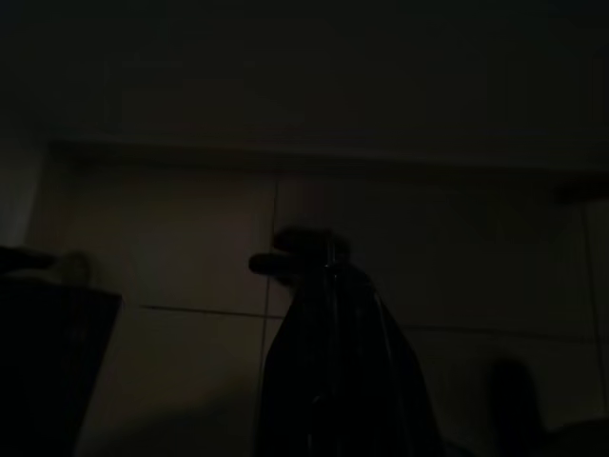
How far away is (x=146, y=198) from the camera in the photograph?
0.752m

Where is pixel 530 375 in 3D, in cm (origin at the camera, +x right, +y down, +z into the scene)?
(36.2, 23.4, 61.0)

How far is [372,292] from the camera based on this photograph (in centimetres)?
8.5

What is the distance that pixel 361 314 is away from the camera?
0.254ft

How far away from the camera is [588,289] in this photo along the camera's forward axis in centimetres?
66.3

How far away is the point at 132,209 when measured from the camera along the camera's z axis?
74.5 cm

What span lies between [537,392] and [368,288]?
2.224ft

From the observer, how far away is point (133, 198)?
2.465 ft

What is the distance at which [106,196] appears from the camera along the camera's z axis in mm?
746

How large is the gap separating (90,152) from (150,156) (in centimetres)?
12.1

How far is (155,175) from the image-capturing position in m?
0.762

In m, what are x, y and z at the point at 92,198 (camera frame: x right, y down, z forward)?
(-0.420, -0.064, 0.740)

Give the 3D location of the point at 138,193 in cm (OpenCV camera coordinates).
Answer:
(-33.5, -7.4, 75.5)

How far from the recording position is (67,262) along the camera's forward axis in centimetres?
66.2
